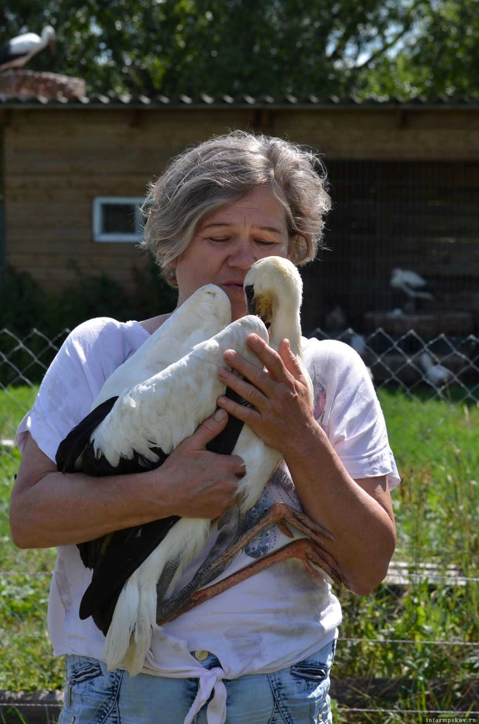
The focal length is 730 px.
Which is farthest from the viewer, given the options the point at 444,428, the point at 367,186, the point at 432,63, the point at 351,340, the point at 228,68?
the point at 432,63

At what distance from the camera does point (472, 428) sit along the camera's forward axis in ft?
24.0

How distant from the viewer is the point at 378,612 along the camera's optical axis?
372 centimetres

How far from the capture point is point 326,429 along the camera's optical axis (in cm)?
221

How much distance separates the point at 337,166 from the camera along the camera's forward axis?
12789 millimetres

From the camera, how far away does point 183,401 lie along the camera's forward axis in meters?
2.14

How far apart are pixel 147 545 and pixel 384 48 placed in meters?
23.2

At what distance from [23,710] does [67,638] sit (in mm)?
1684

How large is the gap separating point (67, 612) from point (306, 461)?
0.80 meters

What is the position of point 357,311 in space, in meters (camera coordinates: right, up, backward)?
(2.18, 0.93, -13.55)

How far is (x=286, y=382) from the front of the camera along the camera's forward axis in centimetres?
200

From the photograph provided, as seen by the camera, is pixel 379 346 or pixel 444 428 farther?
pixel 379 346

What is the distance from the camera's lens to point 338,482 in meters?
2.01

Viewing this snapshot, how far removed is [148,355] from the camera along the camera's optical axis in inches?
87.4

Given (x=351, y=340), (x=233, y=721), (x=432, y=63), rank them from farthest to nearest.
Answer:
(x=432, y=63), (x=351, y=340), (x=233, y=721)

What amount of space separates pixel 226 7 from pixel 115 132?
33.6 ft

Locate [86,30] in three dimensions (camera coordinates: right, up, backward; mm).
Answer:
(-4655, 10062, -22281)

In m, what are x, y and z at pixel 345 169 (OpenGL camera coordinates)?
(1.87, 3.40, -12.98)

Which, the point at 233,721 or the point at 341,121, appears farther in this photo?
the point at 341,121

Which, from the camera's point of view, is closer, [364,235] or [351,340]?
[351,340]

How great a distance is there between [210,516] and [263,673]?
434 mm

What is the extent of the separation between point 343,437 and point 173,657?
77 cm

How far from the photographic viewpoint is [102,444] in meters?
2.04
